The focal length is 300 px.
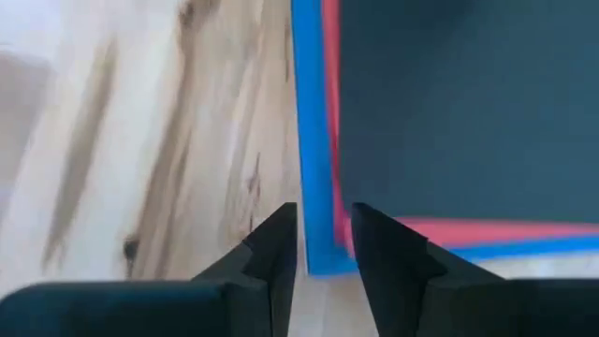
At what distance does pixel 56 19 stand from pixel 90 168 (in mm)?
68

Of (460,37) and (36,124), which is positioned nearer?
(36,124)

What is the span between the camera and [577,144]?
5.55 inches

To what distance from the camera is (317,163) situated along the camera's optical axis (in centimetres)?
13.0

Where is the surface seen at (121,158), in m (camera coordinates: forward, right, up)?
(0.125, -0.073, 0.004)

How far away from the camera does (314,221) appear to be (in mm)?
126

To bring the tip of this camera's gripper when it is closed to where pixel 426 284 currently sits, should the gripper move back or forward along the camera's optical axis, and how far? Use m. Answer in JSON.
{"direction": "back", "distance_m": 0.052}

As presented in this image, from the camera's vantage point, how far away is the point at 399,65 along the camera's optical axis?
0.458 feet

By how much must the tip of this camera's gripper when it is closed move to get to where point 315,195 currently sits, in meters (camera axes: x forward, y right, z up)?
(0.019, -0.003, 0.007)

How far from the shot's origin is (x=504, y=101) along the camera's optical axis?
0.464ft

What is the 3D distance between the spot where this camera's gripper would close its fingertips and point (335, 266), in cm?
2.7

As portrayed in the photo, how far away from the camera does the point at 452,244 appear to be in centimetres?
13.0

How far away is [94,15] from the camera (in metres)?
0.13

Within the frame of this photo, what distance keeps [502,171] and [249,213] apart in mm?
114

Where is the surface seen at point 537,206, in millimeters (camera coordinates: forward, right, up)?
(136, 108, -17)

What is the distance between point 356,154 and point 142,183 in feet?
0.29

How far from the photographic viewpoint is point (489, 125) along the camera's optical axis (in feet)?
0.46

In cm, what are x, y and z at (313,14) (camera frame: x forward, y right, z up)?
(14.0, 0.7, 7.1)

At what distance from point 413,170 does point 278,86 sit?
70 millimetres

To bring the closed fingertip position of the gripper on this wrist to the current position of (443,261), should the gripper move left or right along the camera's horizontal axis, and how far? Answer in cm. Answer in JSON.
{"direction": "right", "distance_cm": 2.0}

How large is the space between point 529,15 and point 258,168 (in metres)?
0.15

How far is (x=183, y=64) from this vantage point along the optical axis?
132 mm
